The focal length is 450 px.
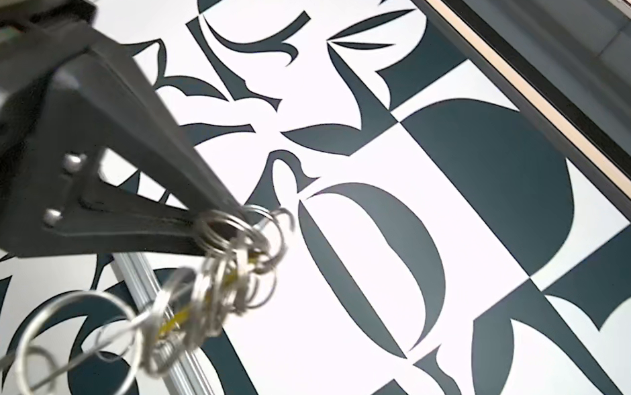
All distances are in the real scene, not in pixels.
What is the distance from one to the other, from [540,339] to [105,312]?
1.723ft

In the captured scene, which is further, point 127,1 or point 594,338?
point 127,1

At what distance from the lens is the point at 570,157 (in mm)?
614

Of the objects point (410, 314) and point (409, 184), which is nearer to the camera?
point (410, 314)

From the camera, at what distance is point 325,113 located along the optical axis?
64.2 centimetres

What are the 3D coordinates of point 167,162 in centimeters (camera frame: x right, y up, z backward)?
(-4.9, 1.1, -14.2)

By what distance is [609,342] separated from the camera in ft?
1.801

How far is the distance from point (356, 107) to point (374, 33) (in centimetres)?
12.1

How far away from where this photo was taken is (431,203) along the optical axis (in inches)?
23.56

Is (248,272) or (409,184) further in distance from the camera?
(409,184)

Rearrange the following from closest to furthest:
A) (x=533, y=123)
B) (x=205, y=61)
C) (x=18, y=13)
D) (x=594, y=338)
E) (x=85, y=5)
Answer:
(x=18, y=13)
(x=85, y=5)
(x=594, y=338)
(x=533, y=123)
(x=205, y=61)

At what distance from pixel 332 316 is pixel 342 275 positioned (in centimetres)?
4.7

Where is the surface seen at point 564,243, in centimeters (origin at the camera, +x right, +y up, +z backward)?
(29.0, -4.9, -58.1)

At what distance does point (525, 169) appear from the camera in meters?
0.610

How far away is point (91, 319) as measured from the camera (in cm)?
56.6

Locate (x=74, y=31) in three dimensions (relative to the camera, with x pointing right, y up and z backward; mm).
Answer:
(-82, 52, -140)

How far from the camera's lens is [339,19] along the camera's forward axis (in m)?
0.692

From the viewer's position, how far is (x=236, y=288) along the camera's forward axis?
5.87 inches

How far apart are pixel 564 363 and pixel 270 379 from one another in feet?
1.069

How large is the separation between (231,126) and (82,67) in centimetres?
52.0

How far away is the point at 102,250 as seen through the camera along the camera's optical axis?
154 millimetres

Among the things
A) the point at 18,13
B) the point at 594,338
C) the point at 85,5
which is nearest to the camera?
the point at 18,13

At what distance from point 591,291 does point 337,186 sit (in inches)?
12.11
